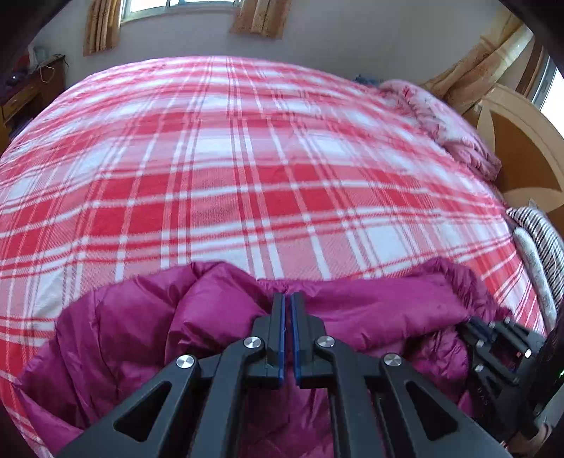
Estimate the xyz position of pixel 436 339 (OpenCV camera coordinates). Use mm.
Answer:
(122, 77, 129)

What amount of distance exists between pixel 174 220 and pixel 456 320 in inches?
10.44

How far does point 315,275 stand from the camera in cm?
17.9

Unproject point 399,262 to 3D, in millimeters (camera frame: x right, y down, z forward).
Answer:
(127, 20, 211)

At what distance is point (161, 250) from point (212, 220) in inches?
2.13

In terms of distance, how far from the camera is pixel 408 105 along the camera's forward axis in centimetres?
66.5

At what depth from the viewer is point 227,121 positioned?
303mm

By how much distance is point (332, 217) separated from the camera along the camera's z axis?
224 mm

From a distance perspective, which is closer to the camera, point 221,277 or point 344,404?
point 344,404

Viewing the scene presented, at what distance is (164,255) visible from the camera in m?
0.159

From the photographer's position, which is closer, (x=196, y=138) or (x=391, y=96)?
(x=196, y=138)

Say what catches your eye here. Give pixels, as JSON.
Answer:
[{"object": "plaid bedspread", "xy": [246, 158]}]

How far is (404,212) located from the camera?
26.4 centimetres

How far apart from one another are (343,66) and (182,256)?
186.8cm

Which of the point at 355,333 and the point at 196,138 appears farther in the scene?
the point at 196,138

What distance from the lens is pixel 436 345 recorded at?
126 mm

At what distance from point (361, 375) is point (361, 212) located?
0.683ft

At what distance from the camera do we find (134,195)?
18.6cm
